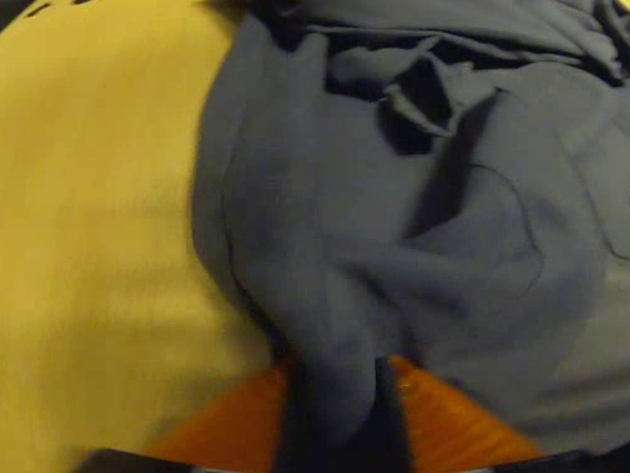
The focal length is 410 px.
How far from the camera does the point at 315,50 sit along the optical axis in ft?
0.730

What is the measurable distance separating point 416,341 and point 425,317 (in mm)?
10

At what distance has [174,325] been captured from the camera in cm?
16.0

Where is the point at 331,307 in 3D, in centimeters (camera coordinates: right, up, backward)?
(0.5, -2.8, -13.6)

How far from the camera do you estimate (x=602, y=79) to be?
21.7cm

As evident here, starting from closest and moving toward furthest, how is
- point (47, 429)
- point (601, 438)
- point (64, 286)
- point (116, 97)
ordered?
point (601, 438) → point (47, 429) → point (64, 286) → point (116, 97)

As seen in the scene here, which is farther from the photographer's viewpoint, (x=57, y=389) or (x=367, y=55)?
(x=367, y=55)

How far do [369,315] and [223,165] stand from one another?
0.113 meters

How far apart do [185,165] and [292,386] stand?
5.75 inches

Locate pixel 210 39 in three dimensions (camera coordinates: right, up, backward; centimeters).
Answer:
(-9.0, 18.1, -28.8)

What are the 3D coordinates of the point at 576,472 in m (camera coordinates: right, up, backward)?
(0.051, -0.057, -0.056)

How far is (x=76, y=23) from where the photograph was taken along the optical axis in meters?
0.351

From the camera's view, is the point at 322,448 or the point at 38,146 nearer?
the point at 322,448

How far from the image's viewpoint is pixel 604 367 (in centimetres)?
12.2

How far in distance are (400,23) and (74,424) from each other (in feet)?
0.976

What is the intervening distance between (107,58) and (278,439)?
0.352 meters

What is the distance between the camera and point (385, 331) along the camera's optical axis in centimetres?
13.7

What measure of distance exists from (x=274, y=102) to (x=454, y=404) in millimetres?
184

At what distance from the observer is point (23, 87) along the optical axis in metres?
0.282

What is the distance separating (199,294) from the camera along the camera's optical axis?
167 millimetres

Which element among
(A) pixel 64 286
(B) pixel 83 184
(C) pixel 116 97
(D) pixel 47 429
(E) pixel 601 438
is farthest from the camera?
(C) pixel 116 97

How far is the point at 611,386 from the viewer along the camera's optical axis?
118mm
